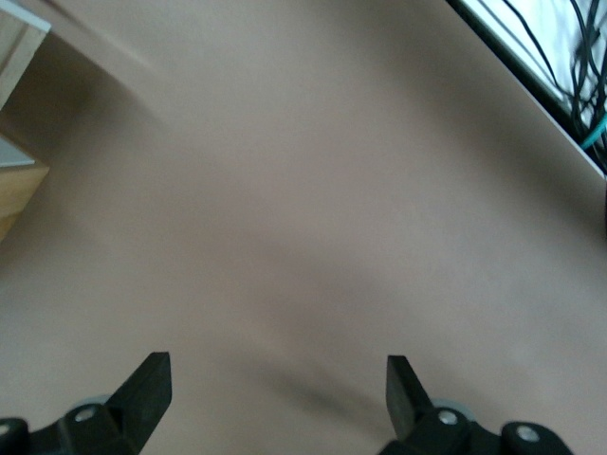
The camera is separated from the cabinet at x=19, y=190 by 17.6 inches.
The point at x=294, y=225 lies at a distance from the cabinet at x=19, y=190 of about 13.7 inches.
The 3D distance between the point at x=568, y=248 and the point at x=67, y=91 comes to 29.2 inches.
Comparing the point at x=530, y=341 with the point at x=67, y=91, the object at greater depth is the point at x=530, y=341.
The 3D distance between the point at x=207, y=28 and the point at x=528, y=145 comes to 18.2 inches.
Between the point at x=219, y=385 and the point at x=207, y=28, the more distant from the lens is the point at x=219, y=385.
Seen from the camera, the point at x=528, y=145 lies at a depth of 20.3 inches.
